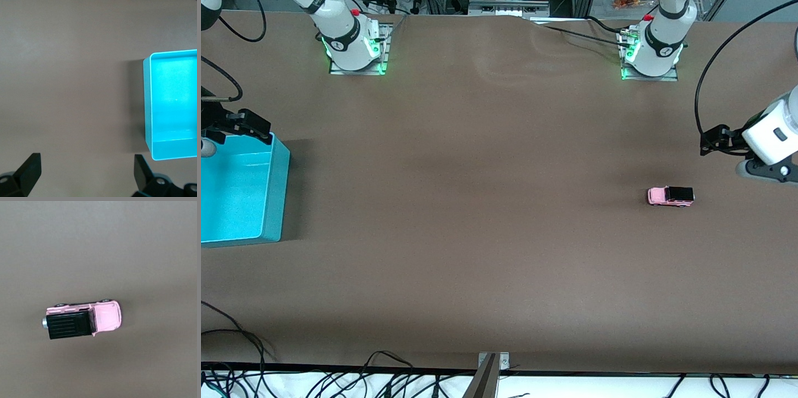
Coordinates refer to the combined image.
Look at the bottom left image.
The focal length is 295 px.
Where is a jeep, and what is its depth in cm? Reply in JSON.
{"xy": [82, 320], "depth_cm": 48.0}
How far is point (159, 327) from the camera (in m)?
0.540
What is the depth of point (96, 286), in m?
0.518
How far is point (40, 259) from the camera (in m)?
0.504
